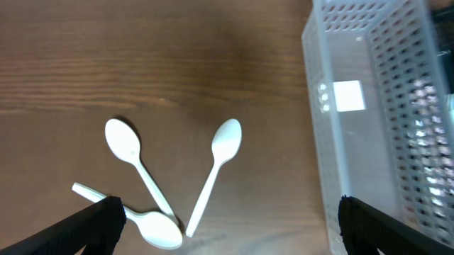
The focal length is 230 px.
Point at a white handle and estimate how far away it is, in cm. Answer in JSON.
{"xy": [202, 201], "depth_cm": 31.4}
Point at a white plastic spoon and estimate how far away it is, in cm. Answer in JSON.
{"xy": [225, 142], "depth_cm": 32.4}
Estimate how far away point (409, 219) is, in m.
0.306
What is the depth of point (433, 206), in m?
0.269
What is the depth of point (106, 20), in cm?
35.5
